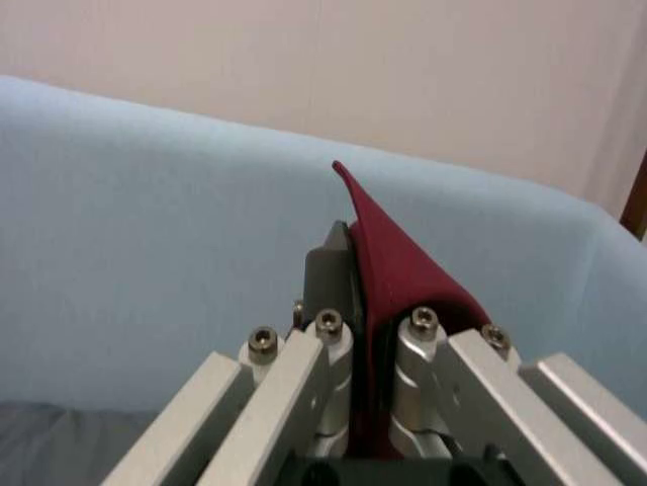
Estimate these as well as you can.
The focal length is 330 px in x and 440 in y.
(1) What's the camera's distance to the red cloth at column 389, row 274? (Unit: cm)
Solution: Around 9.8 cm
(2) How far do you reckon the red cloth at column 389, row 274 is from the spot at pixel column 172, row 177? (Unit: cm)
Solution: Around 46.6 cm
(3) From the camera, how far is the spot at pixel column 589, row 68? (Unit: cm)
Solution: Around 71.3 cm
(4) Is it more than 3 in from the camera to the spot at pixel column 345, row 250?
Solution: Yes
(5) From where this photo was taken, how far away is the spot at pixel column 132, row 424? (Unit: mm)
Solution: Around 499 mm
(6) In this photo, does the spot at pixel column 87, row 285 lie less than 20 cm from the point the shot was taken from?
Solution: No
